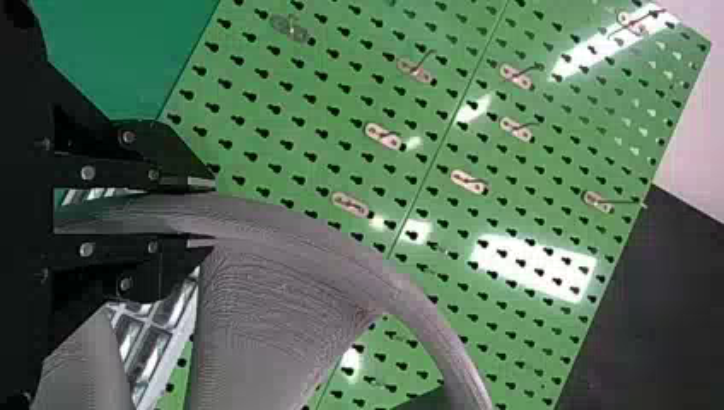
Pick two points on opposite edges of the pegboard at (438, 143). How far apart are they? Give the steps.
True span ~ 85.8 cm
Edges: (203, 37), (629, 230)
Span in the image = sqrt((629 - 203)**2 + (230 - 37)**2) = 468 px
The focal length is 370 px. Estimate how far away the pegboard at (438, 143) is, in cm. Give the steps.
Distance = focal length * true span / span in the image = 370 * 85.8 / 468 = 67.8 cm
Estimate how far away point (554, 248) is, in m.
0.694
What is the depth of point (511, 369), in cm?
68.5
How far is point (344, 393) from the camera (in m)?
0.629
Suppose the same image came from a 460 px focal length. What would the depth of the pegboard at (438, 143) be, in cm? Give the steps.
Distance = focal length * true span / span in the image = 460 * 85.8 / 468 = 84.3 cm
